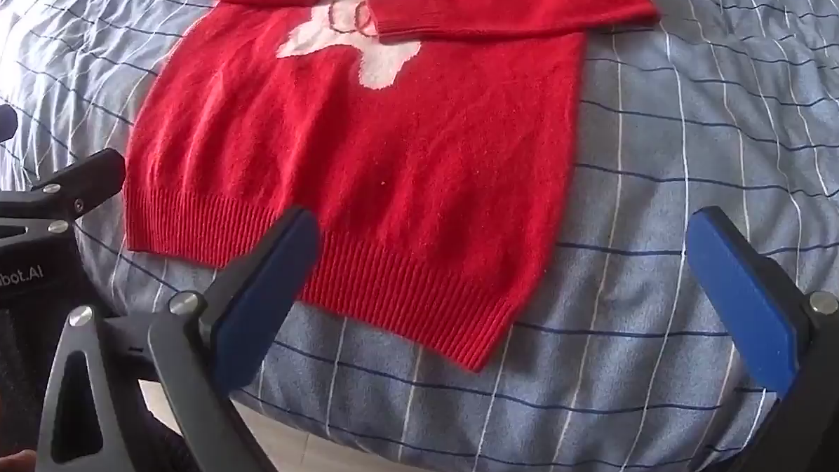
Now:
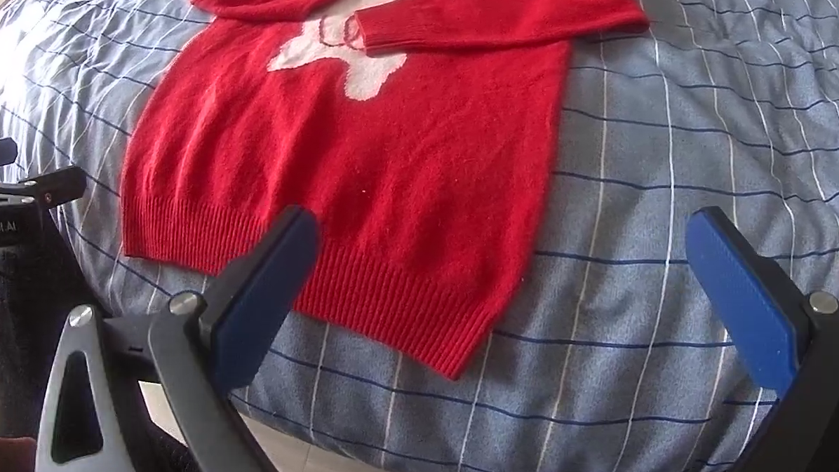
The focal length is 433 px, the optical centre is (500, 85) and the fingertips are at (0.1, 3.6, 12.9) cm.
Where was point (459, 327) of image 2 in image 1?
[481, 320]
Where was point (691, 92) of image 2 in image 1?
[701, 86]
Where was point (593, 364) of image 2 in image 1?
[611, 353]
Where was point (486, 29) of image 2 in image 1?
[500, 18]
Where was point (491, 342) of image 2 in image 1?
[511, 334]
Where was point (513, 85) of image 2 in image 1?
[530, 76]
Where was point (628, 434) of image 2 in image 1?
[642, 421]
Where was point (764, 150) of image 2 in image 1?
[771, 145]
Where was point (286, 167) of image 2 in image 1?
[301, 157]
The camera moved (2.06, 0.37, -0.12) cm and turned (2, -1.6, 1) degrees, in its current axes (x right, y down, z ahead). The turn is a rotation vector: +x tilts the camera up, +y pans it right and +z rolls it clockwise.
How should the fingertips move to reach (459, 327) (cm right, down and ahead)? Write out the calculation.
Match in image 1: (481, 320)
Lens distortion: too large to triangulate
Depth by eye ≈ 21.3 cm
Right of the camera ≈ -2.3 cm
Down from the camera ≈ 13.5 cm
From the fingertips = (right, down, depth) - fingertips = (-2.3, 13.5, 21.3) - (0.1, 3.6, 12.9) = (-2.4, 9.9, 8.4) cm
Between the fingers? no
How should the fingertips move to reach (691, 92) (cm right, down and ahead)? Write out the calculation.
Match in image 1: (701, 86)
Lens distortion: too large to triangulate
Depth by eye ≈ 32.1 cm
Right of the camera ≈ 15.2 cm
Down from the camera ≈ 0.5 cm
From the fingertips = (right, down, depth) - fingertips = (15.2, 0.5, 32.1) - (0.1, 3.6, 12.9) = (15.1, -3.1, 19.2) cm
Between the fingers? no
